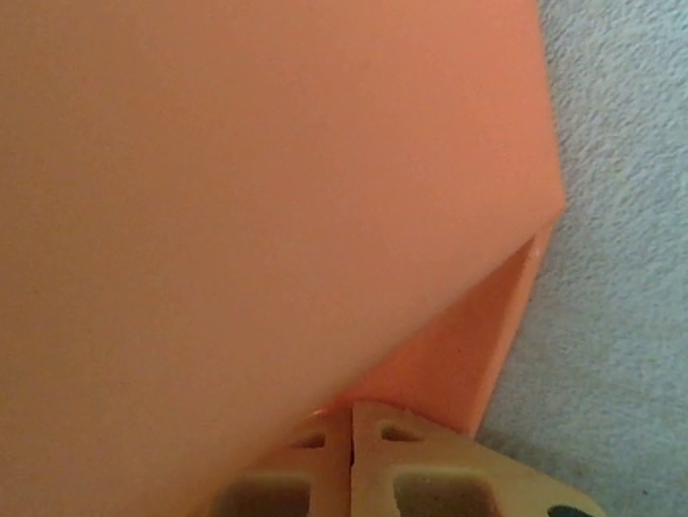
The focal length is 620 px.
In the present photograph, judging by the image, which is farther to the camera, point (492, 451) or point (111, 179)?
point (492, 451)

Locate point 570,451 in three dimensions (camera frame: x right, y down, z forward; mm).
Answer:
(27, 23, 75)

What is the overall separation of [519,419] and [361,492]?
0.023 metres

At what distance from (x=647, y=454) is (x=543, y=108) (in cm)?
3.9

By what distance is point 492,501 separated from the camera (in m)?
0.069

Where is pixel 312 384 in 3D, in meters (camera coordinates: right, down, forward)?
(-0.002, 0.010, 0.049)

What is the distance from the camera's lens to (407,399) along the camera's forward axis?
8.6cm

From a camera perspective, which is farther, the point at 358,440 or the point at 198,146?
the point at 358,440

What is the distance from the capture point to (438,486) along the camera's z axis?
0.244 ft

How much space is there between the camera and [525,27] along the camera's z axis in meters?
0.061

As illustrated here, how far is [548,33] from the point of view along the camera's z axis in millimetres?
63

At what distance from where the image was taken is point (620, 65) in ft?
0.196

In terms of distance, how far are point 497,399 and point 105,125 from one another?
0.198 feet

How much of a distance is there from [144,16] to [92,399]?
0.024 m

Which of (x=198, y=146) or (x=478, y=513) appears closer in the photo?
(x=198, y=146)

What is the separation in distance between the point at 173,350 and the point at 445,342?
0.043 metres

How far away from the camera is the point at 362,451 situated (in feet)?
0.254

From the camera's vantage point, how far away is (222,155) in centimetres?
4.1

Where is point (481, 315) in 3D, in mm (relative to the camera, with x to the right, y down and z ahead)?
(16, 7, 74)

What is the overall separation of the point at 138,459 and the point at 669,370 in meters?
0.053

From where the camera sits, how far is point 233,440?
0.155 ft
